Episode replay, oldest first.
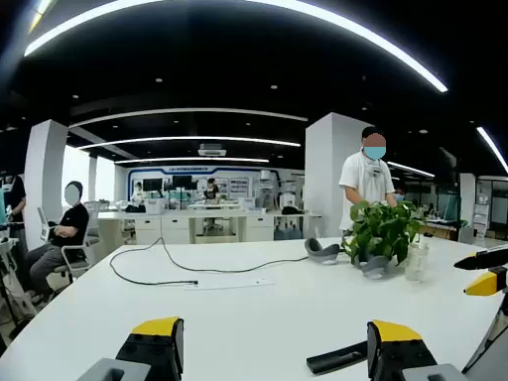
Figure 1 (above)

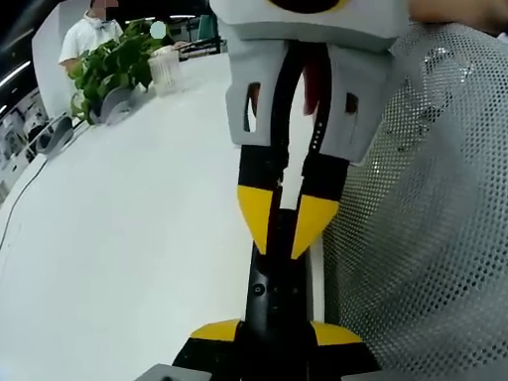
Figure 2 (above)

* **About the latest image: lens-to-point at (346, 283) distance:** 13 centimeters
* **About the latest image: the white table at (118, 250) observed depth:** 17 centimeters
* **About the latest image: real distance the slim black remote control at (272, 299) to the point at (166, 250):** 11 centimeters
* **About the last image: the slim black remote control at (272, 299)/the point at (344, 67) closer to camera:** the point at (344, 67)
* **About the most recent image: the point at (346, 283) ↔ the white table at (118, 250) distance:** 21 centimeters
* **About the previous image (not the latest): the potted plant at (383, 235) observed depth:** 68 centimeters
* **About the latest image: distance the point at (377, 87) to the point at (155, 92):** 68 centimeters
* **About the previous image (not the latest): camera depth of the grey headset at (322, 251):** 81 centimeters
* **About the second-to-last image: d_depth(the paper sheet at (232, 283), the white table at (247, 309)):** 16 centimeters
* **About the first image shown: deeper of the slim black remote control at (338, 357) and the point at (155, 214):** the point at (155, 214)
